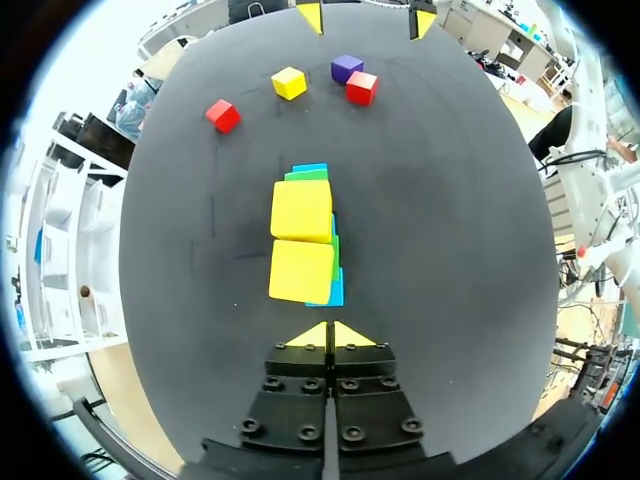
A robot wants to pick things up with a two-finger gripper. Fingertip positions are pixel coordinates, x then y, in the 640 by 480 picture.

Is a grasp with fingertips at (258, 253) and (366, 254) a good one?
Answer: Yes

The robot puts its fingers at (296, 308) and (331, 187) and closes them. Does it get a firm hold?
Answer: Yes

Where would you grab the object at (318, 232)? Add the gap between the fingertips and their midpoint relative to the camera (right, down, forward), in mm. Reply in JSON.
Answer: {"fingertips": [[270, 245], [352, 247]], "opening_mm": 54, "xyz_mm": [-12, 1, 135]}

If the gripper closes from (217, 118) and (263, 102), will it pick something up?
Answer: No

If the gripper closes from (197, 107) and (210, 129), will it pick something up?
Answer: No

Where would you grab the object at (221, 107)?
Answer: [[205, 129], [249, 109]]

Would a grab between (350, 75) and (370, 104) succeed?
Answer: No

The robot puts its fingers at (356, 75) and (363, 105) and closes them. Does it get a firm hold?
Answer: No

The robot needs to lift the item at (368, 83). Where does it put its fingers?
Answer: [[346, 108], [380, 82]]

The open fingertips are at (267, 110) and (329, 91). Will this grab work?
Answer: No

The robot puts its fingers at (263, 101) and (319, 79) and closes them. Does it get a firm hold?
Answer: Yes

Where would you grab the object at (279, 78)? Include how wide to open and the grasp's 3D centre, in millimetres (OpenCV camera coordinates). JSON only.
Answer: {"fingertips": [[274, 98], [305, 78]], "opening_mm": 53, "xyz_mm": [-51, -203, 215]}

